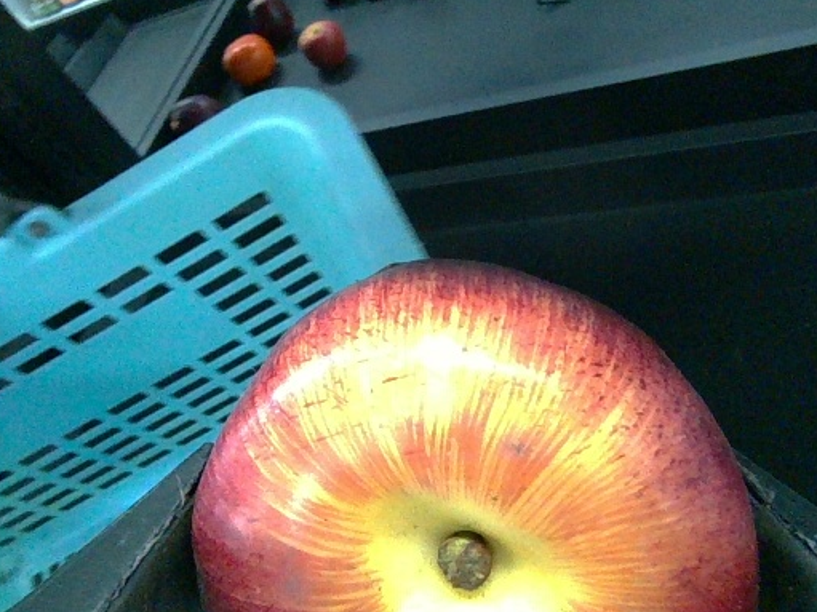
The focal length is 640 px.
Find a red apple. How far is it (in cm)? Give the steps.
Pixel: (323, 40)
Edge pixels: (299, 45), (346, 45)
Apparent size = 346 - 299 = 47 px
True size ~ 7.3 cm
Depth = focal length * true size / apparent size = 640 * 7.3 / 47 = 99.4 cm
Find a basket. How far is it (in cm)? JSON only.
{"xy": [85, 347], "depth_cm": 29.5}
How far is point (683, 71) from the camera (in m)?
0.622
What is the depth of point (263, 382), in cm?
7.8
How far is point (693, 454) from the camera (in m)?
0.068
